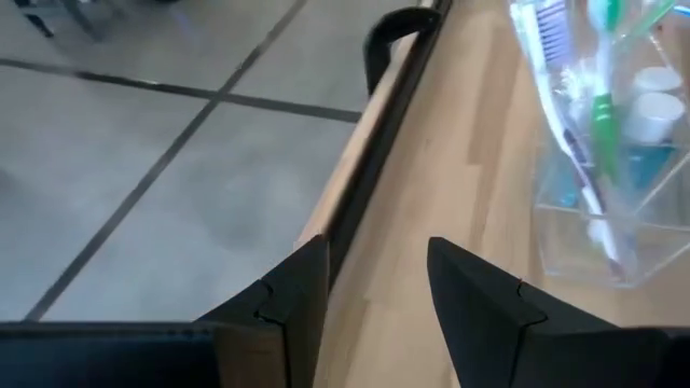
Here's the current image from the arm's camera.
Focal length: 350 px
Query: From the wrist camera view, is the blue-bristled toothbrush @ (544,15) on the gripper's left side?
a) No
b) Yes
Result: a
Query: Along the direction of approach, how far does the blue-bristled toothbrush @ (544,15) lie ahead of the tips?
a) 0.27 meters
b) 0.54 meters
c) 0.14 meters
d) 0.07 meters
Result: d
